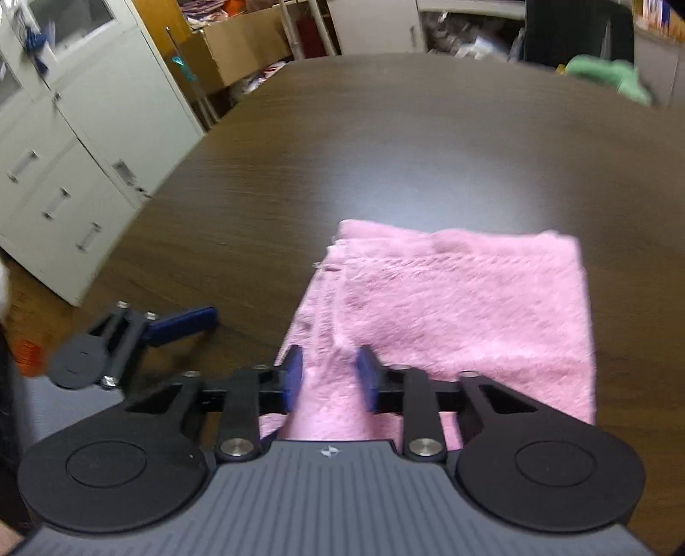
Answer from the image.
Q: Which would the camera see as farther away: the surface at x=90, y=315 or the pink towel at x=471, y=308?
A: The surface at x=90, y=315
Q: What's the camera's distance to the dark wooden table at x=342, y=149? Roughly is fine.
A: 31 cm
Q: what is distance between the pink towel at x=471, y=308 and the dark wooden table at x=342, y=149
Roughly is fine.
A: 22 cm
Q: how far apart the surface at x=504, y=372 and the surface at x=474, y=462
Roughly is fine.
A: 11 cm
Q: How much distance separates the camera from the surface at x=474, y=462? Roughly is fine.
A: 5 cm
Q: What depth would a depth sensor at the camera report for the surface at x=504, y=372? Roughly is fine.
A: 14 cm
